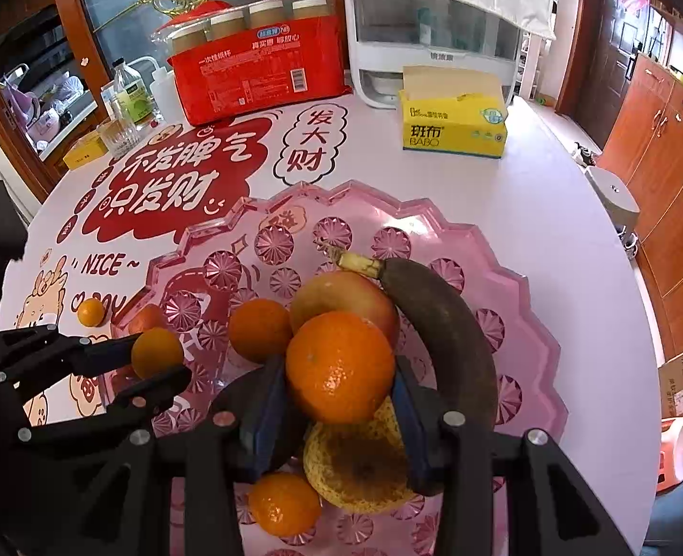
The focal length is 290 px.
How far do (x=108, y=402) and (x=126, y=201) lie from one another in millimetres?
338

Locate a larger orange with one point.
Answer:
(339, 367)

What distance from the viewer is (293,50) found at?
0.35 m

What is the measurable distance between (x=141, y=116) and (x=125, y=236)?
40.4cm

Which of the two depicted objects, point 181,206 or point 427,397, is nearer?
point 427,397

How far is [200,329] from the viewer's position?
189 millimetres

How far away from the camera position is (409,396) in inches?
3.45

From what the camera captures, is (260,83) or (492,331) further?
(260,83)

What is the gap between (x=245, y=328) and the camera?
0.17 meters

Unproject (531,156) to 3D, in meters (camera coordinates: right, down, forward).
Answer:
(0.264, -0.171, 0.318)

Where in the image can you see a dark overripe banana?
(447,336)

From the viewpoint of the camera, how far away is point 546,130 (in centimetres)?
36.0

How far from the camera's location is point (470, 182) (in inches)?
11.45

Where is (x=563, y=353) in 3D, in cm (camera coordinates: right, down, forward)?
(18.4, 6.0, 18.2)

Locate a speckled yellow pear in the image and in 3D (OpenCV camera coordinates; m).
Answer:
(361, 469), at (0.009, 0.086, 0.110)

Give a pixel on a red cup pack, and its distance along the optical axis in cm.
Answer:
(261, 68), 36.0 cm

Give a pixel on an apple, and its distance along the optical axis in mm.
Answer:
(337, 293), 154 mm

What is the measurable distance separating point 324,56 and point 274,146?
0.19m

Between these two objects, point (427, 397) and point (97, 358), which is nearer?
point (427, 397)

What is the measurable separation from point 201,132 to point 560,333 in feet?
1.86

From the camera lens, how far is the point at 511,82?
0.30m

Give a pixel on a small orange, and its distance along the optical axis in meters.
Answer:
[158, 352], 0.136 meters

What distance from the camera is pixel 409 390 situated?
0.09 m
